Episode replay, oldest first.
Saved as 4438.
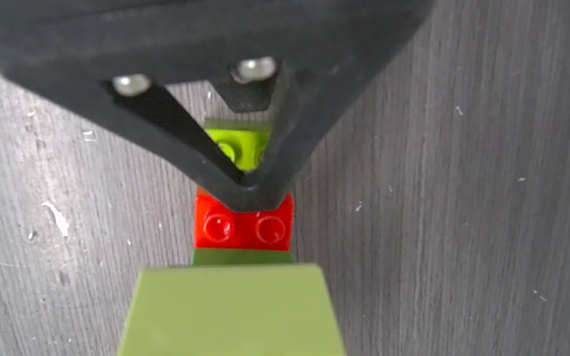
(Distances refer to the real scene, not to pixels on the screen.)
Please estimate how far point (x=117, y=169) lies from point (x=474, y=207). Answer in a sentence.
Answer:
The direct distance between point (x=117, y=169) and point (x=474, y=207) works out to 15.3 cm.
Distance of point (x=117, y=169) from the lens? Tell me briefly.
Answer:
In camera coordinates, point (x=117, y=169) has a depth of 15.1 cm.
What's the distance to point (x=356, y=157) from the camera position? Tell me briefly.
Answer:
From the lens, point (x=356, y=157) is about 16.4 cm away.
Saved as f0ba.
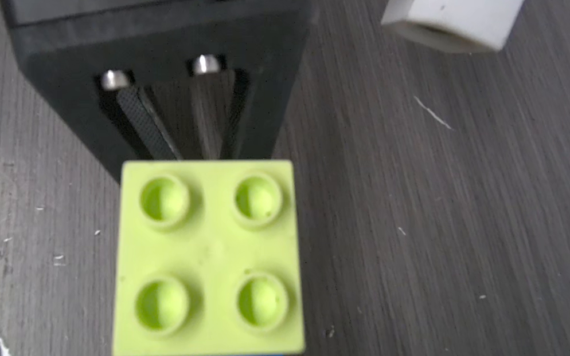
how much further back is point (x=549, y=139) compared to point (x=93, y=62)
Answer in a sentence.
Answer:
Measured from the camera, point (x=549, y=139) sits behind point (x=93, y=62) by 13.1 cm.
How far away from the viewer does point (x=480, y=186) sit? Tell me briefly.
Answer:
Along the camera's viewing axis, point (x=480, y=186) is 19.7 cm out.
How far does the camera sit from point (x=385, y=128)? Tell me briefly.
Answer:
The picture puts point (x=385, y=128) at a depth of 19.6 cm.
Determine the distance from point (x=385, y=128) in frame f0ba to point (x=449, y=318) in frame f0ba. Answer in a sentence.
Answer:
A string stretched from point (x=385, y=128) in frame f0ba to point (x=449, y=318) in frame f0ba would measure 8.5 cm.
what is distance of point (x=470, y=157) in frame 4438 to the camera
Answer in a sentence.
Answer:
Along the camera's viewing axis, point (x=470, y=157) in frame 4438 is 17.1 cm out.
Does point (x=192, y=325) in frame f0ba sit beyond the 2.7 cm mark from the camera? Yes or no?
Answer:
Yes
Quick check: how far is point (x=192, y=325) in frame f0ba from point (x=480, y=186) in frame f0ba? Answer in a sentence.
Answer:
Measured point to point, point (x=192, y=325) in frame f0ba and point (x=480, y=186) in frame f0ba are 17.3 cm apart.
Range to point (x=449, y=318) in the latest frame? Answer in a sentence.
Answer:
Point (x=449, y=318) in the latest frame has a depth from the camera of 17.5 cm.
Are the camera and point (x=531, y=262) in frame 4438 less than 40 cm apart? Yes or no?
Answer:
Yes
